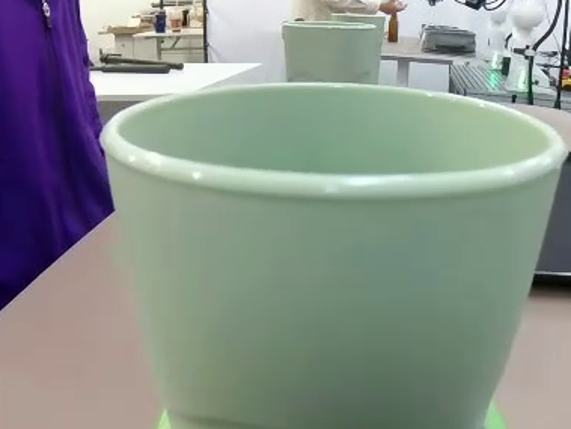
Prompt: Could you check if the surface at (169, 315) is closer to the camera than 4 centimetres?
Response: Nope.

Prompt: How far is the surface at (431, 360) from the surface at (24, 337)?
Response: 29.4 centimetres.

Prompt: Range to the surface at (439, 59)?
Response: 207.3 centimetres.

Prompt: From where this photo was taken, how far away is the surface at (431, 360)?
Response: 7.2 centimetres.

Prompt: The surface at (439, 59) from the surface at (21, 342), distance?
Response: 205.9 centimetres.

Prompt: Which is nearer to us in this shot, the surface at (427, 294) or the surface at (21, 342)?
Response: The surface at (427, 294).

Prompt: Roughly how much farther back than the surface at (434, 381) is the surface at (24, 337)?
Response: 22.6 centimetres.

